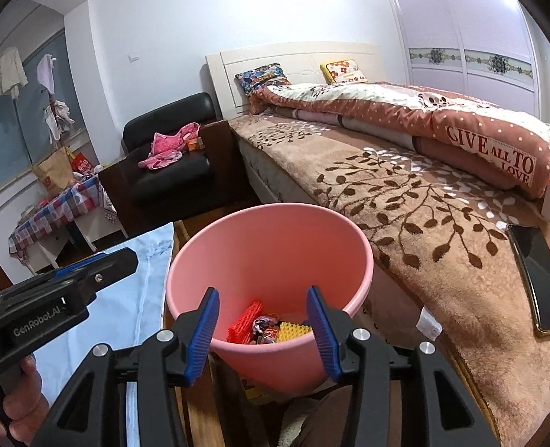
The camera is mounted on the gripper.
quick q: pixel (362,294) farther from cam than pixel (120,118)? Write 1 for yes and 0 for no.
0

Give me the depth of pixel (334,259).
29 cm

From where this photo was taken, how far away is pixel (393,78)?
202 cm

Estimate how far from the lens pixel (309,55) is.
166 cm

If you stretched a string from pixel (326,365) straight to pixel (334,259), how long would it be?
23 cm

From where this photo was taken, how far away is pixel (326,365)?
7 cm

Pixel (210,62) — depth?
148 cm

